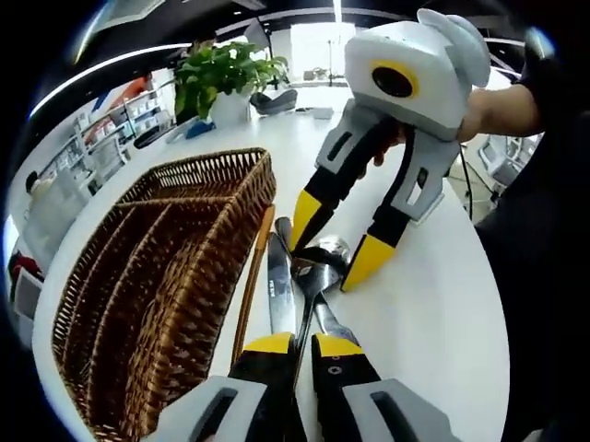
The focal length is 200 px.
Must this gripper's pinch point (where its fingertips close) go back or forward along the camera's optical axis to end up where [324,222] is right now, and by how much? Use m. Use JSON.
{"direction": "forward", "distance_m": 0.026}

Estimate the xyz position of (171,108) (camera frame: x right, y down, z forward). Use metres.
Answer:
(-3.347, -3.241, 3.120)

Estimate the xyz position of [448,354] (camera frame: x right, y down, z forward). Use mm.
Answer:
(104, 85, 95)

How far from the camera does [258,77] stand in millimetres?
407

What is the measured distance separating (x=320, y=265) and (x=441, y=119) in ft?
0.441

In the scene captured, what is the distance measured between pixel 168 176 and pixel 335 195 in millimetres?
288

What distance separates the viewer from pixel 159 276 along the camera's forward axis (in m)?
0.147

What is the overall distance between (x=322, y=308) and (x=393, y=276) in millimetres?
63

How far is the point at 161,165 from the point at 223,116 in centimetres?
36.6

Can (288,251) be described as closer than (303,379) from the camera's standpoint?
No

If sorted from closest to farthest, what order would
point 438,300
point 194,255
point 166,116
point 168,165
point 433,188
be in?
1. point 433,188
2. point 438,300
3. point 194,255
4. point 168,165
5. point 166,116

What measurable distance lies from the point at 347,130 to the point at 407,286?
12.9 centimetres

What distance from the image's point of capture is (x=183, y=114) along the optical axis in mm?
938

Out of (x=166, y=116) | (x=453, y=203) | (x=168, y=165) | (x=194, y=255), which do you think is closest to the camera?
(x=194, y=255)

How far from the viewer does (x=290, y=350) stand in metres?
0.077

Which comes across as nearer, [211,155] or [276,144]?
[211,155]

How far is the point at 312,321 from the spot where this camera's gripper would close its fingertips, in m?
0.011

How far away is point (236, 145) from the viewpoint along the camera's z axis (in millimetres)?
373

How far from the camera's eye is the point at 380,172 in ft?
0.812

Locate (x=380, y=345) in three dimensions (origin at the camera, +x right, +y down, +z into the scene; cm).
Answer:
(5.0, 7.3, 11.0)

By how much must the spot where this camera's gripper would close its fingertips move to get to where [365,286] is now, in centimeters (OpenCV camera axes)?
(4.8, -1.3, 1.8)

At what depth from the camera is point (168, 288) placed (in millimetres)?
144

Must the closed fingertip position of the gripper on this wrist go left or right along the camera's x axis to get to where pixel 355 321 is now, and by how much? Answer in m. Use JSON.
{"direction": "right", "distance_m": 0.037}

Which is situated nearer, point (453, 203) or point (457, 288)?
point (457, 288)

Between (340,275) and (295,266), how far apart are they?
1.45 inches

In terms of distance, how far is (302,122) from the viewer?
442 mm

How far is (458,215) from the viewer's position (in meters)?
0.184
